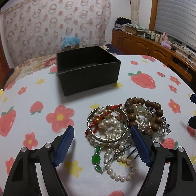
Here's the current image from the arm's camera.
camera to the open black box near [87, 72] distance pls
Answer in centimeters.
Its depth is about 16.9 cm.
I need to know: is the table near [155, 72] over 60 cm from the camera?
No.
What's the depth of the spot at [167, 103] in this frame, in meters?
The spot at [167, 103] sits about 0.180 m away.
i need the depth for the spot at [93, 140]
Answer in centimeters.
Looks like 12.6 cm.
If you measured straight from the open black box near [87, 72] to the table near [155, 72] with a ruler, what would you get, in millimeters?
About 251 mm.
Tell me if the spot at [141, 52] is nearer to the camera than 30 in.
No.
